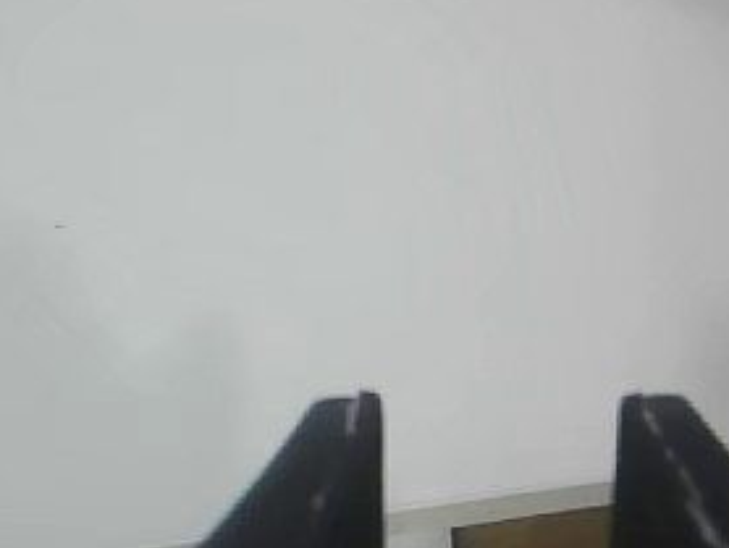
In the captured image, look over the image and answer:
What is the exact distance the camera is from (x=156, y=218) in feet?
1.35

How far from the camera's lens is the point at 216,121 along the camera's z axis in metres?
0.43

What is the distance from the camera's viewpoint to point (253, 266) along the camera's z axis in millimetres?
396

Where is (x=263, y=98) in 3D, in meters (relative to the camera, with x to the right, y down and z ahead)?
(-0.034, -0.058, 0.429)

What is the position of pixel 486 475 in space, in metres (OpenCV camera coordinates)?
(0.033, 0.054, 0.350)

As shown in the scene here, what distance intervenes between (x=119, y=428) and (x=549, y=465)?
0.12m

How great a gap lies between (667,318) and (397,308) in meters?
0.08

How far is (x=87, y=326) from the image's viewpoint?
39.6 centimetres

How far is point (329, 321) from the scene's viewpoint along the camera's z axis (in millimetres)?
382

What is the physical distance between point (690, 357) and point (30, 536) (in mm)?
185

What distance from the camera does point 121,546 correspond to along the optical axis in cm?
36.0

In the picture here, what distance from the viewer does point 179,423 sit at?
374mm

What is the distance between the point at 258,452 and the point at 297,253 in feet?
0.21

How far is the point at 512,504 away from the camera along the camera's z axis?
34.9cm

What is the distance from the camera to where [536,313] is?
371 mm

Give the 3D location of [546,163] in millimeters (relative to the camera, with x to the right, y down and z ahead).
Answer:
(57, -34, 396)

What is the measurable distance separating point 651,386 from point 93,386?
160 mm

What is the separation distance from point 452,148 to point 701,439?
0.30 m
